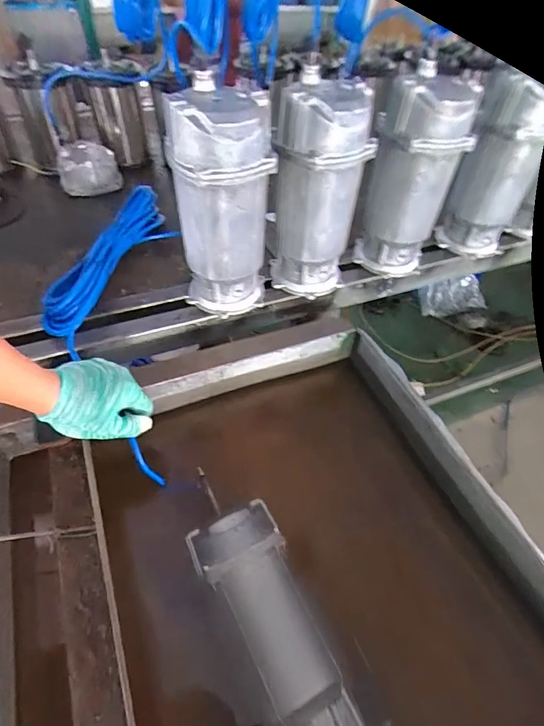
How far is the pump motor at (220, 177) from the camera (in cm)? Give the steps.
Opposite edges: (210, 69), (238, 314)
True size ≈ 36.2 cm
Size in the image = √((238 - 210)² + (314 - 69)²) = 247 px
Focal length ≈ 400 px
Depth = focal length × true size / size in the image = 400 × 36.2 / 247 = 58.6 cm
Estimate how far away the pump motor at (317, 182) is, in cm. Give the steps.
Opposite edges: (333, 79), (308, 297)
True size ≈ 34.3 cm
Size in the image = √((333 - 308)² + (297 - 79)²) = 219 px
Depth = focal length × true size / size in the image = 400 × 34.3 / 219 = 62.6 cm
